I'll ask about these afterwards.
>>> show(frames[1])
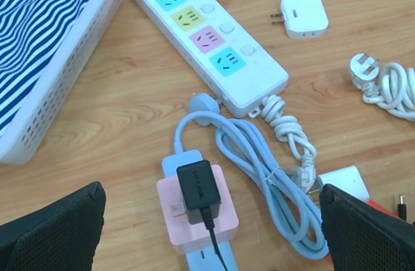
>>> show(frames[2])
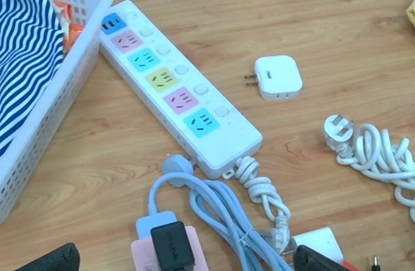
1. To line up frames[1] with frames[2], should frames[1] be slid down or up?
down
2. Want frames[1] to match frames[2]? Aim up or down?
up
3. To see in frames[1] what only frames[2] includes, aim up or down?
up
